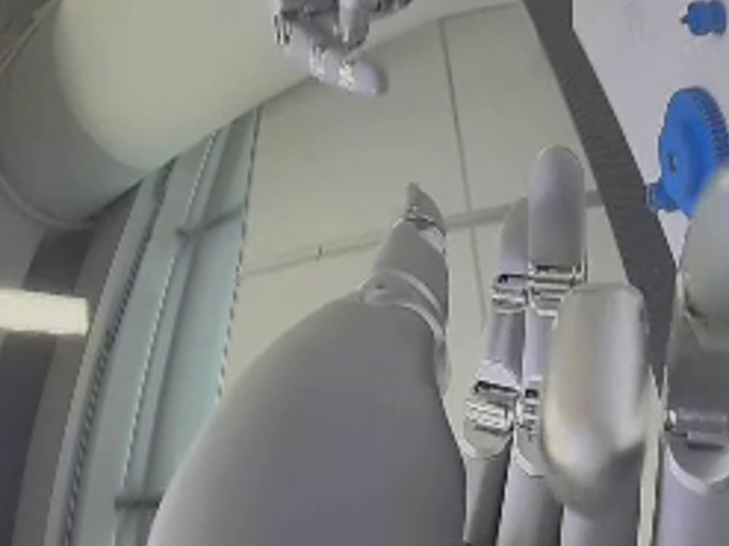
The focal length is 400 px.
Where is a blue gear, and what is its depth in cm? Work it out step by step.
Location: (695, 143)
Edge pixels: (681, 209), (707, 91)
Span in the image = √((707 - 681)² + (209 - 91)²) = 121 px
True span ≈ 5.5 cm
Distance from the camera = focal length · true span / span in the image = 400 · 5.5 / 121 = 18.2 cm
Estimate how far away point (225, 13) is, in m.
1.145
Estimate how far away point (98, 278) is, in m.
1.550
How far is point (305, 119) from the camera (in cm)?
154.5
